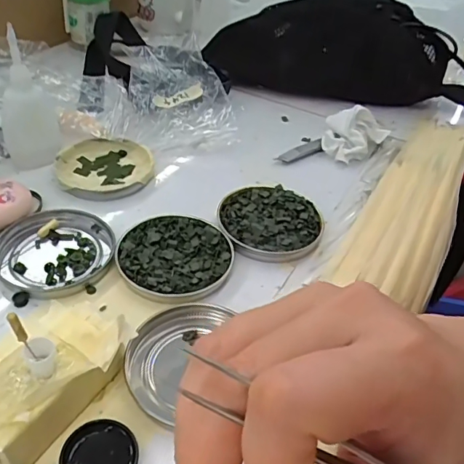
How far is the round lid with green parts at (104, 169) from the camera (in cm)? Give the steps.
Opposite edges: (54, 169), (154, 169)
Physical span ≈ 8.4 cm
Span in pixels = 154 − 54 = 100 px
Focal length ≈ 490 px
Depth = focal length × physical span ÷ span in pixels = 490 × 8.4 ÷ 100 = 41.2 cm
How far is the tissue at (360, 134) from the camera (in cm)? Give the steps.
Opposite edges: (327, 154), (370, 111)
Physical span ≈ 5.7 cm
Span in pixels = √((370 − 327)² + (154 − 111)²) = 61 px
Depth = focal length × physical span ÷ span in pixels = 490 × 5.7 ÷ 61 = 45.8 cm
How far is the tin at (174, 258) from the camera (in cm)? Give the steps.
Opposite edges: (114, 258), (234, 258)
Physical span ≈ 8.2 cm
Span in pixels = 234 − 114 = 120 px
Depth = focal length × physical span ÷ span in pixels = 490 × 8.2 ÷ 120 = 33.5 cm
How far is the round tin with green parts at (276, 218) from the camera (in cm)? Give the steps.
Opposite edges: (218, 223), (324, 223)
Physical span ≈ 8.0 cm
Span in pixels = 324 − 218 = 106 px
Depth = focal length × physical span ÷ span in pixels = 490 × 8.0 ÷ 106 = 37.0 cm
